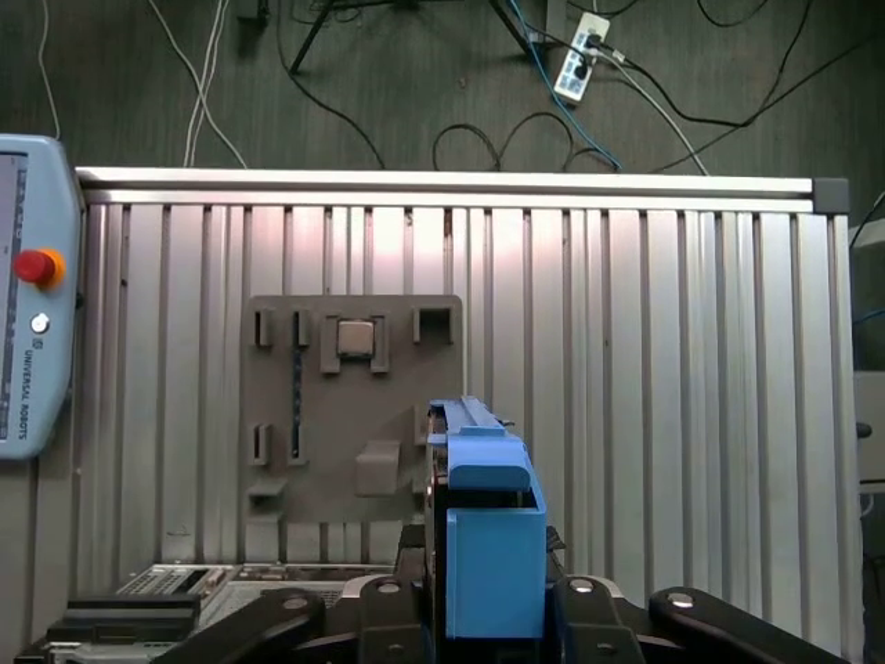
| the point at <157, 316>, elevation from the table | 0cm |
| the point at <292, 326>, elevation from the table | 3cm |
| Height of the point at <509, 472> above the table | 43cm |
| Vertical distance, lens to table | 55cm |
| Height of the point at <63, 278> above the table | 4cm |
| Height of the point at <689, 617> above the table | 44cm |
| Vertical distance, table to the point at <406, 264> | 0cm |
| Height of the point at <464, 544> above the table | 43cm |
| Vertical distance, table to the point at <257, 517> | 3cm |
